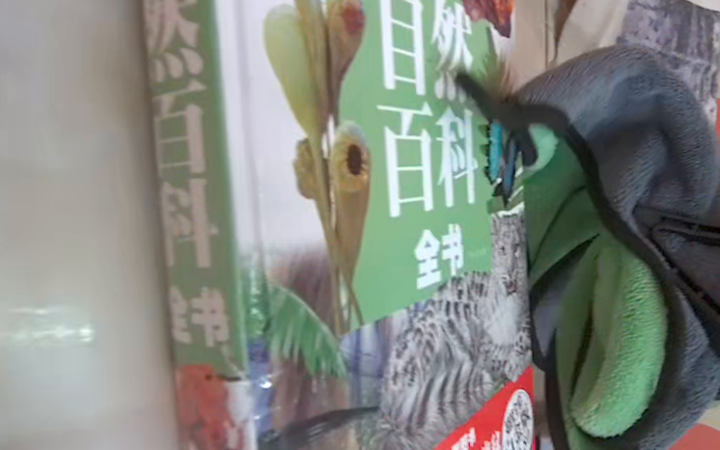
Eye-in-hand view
(1) How far does the camera sit from the surface at (x=248, y=142)? No need to be exact.
Solution: 13 cm from the camera.
(2) How far does the camera sit from the surface at (x=340, y=138)? No need to be exact.
Solution: 16 cm from the camera.
(3) How far does the camera sit from the surface at (x=505, y=44)? No need to be exact.
Solution: 25 cm from the camera.
(4) How far does the camera sit from the surface at (x=316, y=38)? No need to be exact.
Solution: 15 cm from the camera.
(5) How far does the camera sit from the surface at (x=677, y=178)? No need to be exact.
Solution: 25 cm from the camera.
(6) How far does the camera sit from the surface at (x=414, y=294)? No need to be exact.
Solution: 19 cm from the camera.
(7) Using depth, how far is the surface at (x=414, y=294) from the surface at (x=677, y=178)? No need to be exact.
Solution: Approximately 15 cm.
(8) From where this photo was taken, how far away is the surface at (x=402, y=1)? No need to be exact.
Solution: 18 cm or so.
